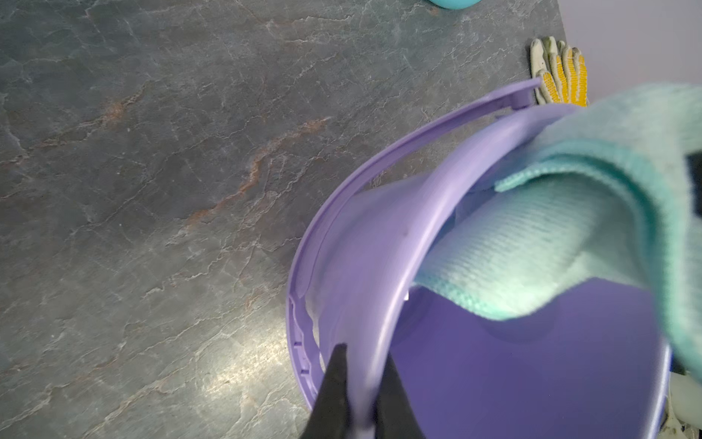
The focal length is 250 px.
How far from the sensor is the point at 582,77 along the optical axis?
17.48 inches

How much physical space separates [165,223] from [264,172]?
0.309 ft

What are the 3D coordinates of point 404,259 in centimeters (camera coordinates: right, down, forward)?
(1.4, 1.0, 6.7)

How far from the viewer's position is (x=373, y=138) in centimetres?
29.8

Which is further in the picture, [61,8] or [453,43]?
[453,43]

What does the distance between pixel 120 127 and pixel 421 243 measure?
0.265 meters

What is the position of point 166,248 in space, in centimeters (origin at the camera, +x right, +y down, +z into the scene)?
(-16.0, 2.3, 21.9)

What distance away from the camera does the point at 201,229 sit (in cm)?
22.9

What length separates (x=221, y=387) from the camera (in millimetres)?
233

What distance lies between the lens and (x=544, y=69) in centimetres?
41.5

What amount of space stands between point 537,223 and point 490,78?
0.398 meters

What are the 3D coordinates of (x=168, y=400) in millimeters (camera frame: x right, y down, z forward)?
(-156, 144, 218)

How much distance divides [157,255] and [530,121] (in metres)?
0.268

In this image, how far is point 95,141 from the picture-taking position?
7.96 inches

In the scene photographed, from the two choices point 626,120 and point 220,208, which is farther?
point 220,208

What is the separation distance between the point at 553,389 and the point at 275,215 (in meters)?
0.242

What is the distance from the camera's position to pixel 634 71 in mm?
419

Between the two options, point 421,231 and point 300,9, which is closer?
point 421,231

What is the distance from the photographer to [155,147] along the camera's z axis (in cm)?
21.7

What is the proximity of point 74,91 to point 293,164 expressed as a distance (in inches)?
6.91

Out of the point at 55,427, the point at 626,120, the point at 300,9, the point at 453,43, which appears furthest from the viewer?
the point at 453,43

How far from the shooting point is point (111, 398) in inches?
8.03

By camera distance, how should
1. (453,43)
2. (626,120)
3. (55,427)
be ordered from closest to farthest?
(626,120)
(55,427)
(453,43)
